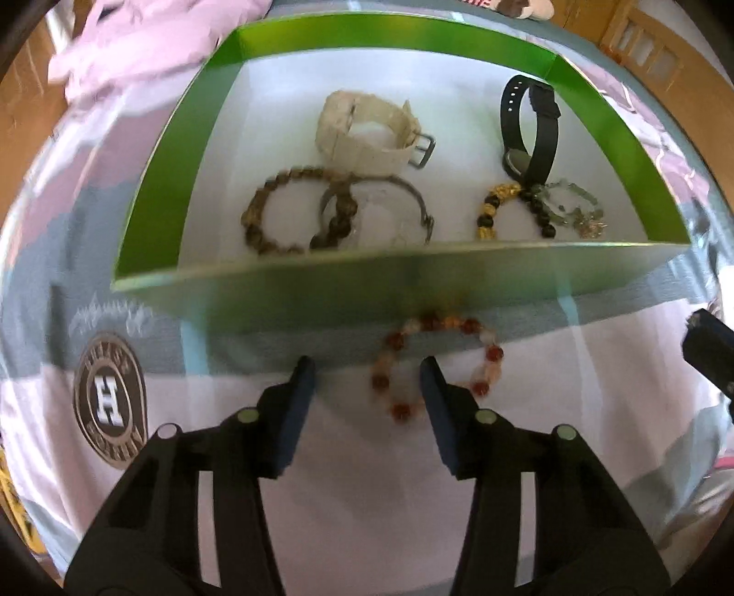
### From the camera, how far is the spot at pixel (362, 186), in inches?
5.9 in.

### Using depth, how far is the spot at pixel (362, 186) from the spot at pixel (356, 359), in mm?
93 mm.

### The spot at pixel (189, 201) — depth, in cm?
10.3 cm.

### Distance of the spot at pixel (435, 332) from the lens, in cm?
12.8 cm.

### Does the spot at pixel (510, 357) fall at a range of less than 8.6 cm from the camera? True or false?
False.

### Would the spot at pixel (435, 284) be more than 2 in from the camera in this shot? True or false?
True.

